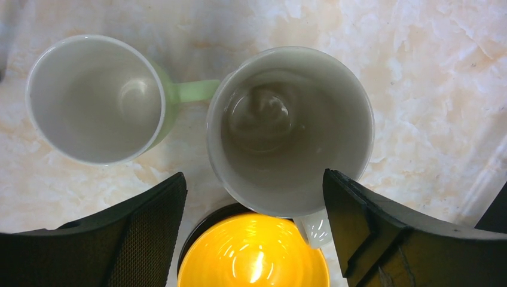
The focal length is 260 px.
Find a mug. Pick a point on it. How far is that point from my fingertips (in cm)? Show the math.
Where the fingertips would meet: pixel (257, 177), depth ≈ 14.9 cm
Mug: pixel (289, 121), depth ≈ 27.0 cm
Ahead = object depth − fingertip depth = 27.0 − 14.9 = 12.1 cm
Right of the fingertips ≈ 3.3 cm
Down from the fingertips ≈ -4.3 cm
Straight-line distance = √(ahead² + right² + down²) = √(12.1² + 3.3² + (-4.3)²) = 13.3 cm
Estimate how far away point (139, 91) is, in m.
0.251
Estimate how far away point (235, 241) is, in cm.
21.8
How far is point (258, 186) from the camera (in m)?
0.164
